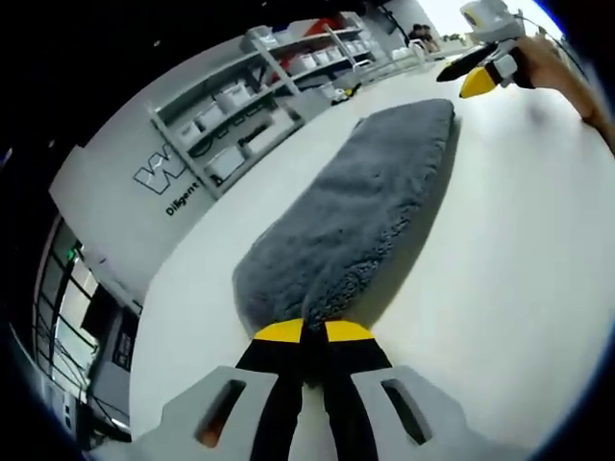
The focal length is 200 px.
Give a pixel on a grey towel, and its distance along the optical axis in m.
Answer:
(354, 214), 0.153 m

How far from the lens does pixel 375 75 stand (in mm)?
931

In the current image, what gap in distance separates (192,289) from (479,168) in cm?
44.4

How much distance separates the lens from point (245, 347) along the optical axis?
149 mm

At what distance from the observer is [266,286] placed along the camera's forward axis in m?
0.149

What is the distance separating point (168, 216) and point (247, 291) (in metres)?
2.552

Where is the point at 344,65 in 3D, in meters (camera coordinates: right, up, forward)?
(0.653, 3.251, 3.050)

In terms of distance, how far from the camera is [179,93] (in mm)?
1403

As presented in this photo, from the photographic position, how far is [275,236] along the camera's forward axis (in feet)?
0.614

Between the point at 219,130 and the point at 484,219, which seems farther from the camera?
the point at 219,130

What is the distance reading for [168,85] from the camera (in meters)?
1.704

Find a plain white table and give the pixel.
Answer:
(500, 259)

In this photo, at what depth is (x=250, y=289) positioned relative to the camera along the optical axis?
15.6 cm

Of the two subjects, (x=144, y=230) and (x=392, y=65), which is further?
(x=144, y=230)

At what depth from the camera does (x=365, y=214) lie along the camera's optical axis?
147 mm

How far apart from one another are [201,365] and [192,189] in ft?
8.313

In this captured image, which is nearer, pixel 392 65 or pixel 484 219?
pixel 484 219

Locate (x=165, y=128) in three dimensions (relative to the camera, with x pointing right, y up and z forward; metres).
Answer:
(-1.393, 0.968, 1.398)

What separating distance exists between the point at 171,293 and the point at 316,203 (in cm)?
43.2
